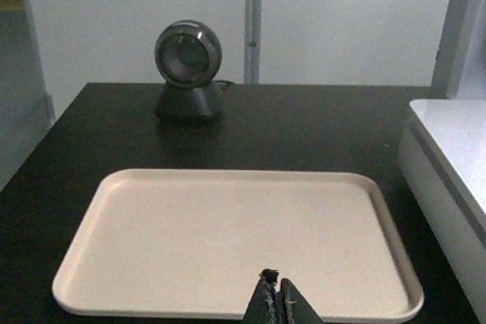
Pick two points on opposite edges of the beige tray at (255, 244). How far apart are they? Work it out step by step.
Real span ~ 30.0 cm
Edges: (73, 239), (403, 249)
Apparent span = sqrt((403 - 73)**2 + (249 - 239)**2) = 330 px
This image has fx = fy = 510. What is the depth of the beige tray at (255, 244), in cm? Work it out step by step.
Distance from the camera = focal length * real span / apparent span = 510 * 30.0 / 330 = 46.4 cm
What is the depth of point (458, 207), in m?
0.405
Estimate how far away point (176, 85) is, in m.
0.692
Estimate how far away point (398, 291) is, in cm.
41.7
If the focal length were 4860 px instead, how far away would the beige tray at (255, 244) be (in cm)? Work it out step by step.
Distance from the camera = focal length * real span / apparent span = 4860 * 30.0 / 330 = 441.8 cm
